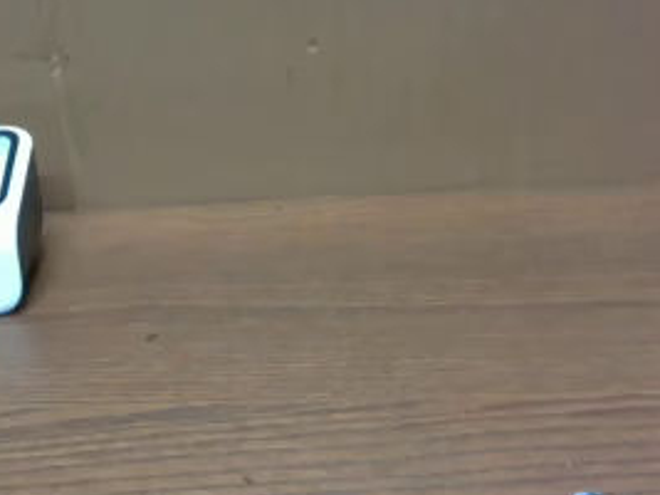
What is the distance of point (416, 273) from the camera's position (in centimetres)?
52.3

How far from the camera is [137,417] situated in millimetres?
397

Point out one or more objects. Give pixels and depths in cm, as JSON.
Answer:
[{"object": "brown cardboard wall", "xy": [369, 1], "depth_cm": 57.8}]

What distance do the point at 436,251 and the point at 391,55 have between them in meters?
0.149

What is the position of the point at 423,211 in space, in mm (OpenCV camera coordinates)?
(65, -26, 607)

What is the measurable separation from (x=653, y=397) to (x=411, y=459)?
0.403ft

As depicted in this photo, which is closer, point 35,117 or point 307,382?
point 307,382

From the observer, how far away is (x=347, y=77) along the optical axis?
0.600 metres

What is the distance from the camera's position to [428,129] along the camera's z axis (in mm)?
620

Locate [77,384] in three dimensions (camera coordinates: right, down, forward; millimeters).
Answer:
(-136, 75, 420)

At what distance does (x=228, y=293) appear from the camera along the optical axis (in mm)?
507

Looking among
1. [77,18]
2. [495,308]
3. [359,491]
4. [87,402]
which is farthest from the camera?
[77,18]

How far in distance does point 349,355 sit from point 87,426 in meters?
0.145

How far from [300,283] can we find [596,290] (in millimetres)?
170

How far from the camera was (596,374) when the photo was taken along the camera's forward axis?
1.411ft

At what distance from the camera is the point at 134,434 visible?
1.264 ft

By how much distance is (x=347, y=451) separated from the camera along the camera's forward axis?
1.233 feet

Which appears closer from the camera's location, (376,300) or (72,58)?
(376,300)
